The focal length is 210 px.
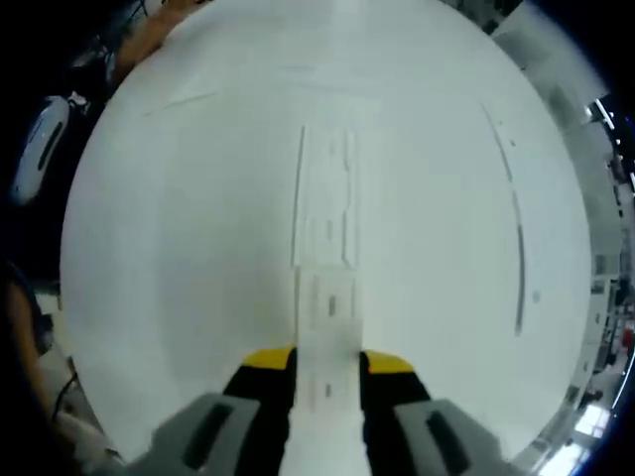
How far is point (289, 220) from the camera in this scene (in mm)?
130

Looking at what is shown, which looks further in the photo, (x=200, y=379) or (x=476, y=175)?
(x=476, y=175)

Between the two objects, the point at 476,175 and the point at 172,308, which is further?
the point at 476,175

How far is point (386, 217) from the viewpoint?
13.6 centimetres

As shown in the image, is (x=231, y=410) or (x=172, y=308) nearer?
(x=231, y=410)

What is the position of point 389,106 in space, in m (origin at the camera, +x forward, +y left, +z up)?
(0.146, -0.057, 0.129)

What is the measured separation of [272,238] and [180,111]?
16.2cm

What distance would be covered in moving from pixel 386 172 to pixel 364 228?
47mm

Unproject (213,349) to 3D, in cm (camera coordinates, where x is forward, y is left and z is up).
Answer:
(11.8, 7.6, -6.7)

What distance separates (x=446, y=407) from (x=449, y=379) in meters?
0.114

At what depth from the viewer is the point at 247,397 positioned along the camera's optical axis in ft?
0.204

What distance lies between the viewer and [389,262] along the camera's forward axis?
133mm

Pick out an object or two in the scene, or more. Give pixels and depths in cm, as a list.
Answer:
- white slotted strip [327, 302]: 12.0 cm

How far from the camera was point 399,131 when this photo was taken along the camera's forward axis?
0.144 meters

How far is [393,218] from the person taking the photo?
13.6 centimetres

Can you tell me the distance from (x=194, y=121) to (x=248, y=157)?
7.4cm

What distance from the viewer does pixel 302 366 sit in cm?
11.1

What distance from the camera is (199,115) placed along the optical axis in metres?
0.129
